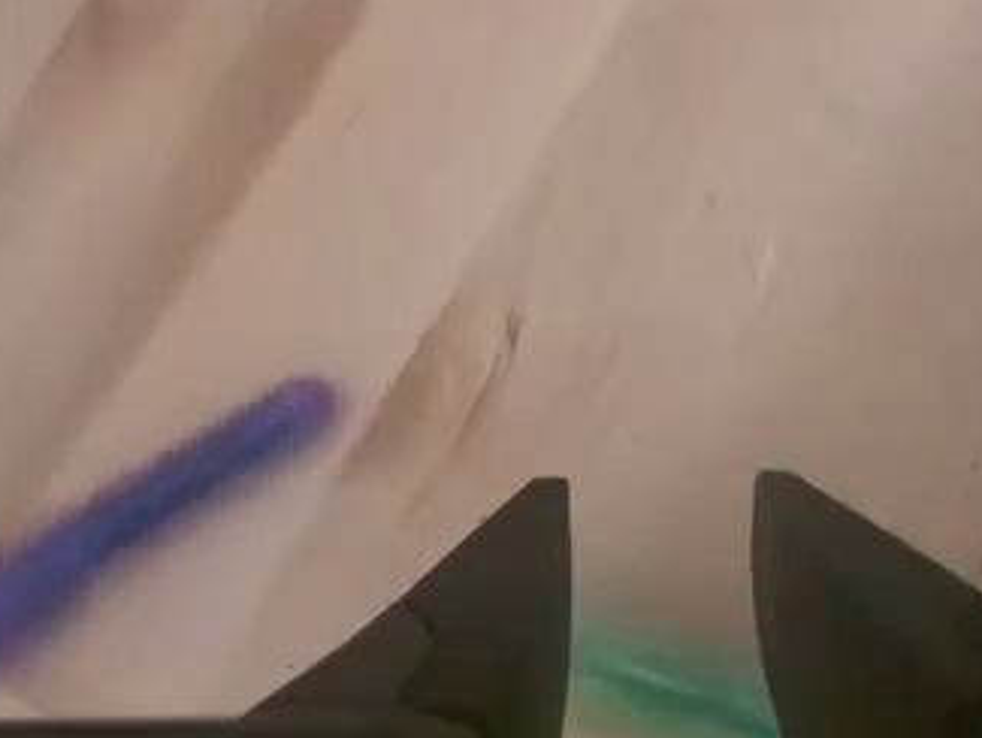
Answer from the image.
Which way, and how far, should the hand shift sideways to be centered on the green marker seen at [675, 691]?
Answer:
right 0.005 m
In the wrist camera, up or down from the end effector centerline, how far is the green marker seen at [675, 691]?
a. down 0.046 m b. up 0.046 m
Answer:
a. down 0.046 m
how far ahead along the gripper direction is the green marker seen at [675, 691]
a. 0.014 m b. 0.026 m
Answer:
b. 0.026 m
